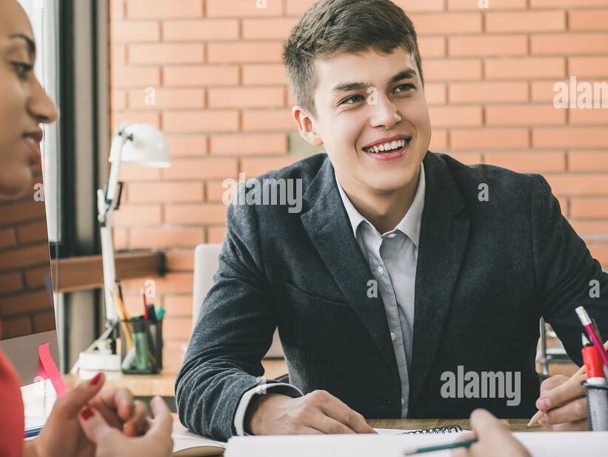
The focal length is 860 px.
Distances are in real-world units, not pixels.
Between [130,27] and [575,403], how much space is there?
7.54 ft

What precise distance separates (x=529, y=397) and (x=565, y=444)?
30.5 inches

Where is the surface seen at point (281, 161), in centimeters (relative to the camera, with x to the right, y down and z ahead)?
(-8, -23, 297)

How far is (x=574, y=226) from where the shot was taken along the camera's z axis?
2924 mm

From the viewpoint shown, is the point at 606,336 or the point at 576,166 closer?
the point at 606,336

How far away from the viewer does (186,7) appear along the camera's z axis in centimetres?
298

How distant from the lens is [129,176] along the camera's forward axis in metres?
2.98

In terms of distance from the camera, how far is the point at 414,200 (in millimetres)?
1541

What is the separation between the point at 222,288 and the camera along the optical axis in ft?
4.79

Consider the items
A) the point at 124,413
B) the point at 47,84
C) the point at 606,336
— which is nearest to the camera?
the point at 124,413

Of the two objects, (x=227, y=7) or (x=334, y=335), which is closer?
(x=334, y=335)

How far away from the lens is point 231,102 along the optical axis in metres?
2.99

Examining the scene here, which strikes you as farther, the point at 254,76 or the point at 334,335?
the point at 254,76

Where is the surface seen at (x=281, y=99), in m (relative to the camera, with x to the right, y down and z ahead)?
(-0.08, -0.45, 2.98)

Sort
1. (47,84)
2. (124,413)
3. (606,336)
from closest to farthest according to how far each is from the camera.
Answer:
(124,413) < (606,336) < (47,84)

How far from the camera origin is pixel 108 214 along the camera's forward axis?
2384 mm

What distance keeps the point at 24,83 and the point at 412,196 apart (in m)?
0.99

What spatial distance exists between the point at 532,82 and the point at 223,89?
1.05 meters

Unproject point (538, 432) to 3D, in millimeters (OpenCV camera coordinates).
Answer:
(218, 190, 818)

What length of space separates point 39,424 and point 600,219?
2308 millimetres

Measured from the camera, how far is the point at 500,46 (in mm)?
2957

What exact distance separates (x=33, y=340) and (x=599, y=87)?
2.52m

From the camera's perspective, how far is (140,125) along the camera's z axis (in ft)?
8.15
